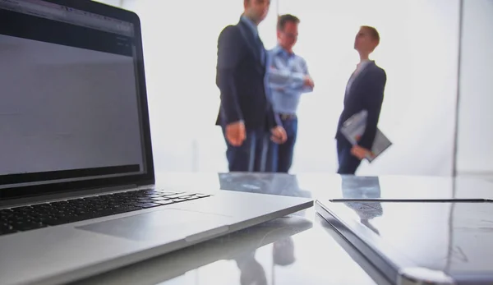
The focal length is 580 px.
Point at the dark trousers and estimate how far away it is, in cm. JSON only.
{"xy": [285, 148], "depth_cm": 376.6}
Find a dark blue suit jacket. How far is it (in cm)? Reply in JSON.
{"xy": [242, 80], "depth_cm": 368.2}
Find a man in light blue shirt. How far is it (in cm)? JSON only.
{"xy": [287, 89], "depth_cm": 377.8}
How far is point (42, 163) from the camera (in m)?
1.724
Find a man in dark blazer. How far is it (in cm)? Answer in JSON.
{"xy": [361, 100], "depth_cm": 371.5}
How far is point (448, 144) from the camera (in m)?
3.581
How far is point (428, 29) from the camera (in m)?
3.686
